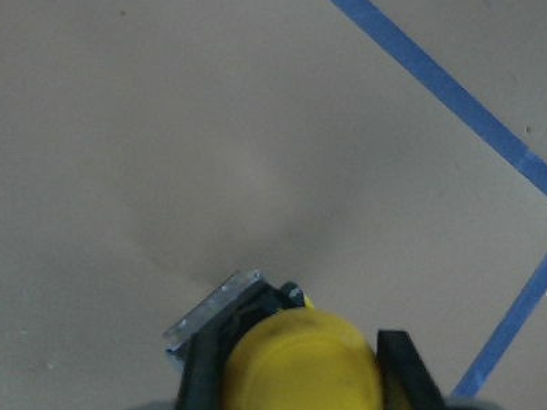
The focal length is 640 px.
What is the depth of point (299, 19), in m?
0.234
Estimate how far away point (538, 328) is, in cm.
26.8
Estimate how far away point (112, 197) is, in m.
0.221
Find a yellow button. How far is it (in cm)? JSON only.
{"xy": [301, 403], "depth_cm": 14.2}
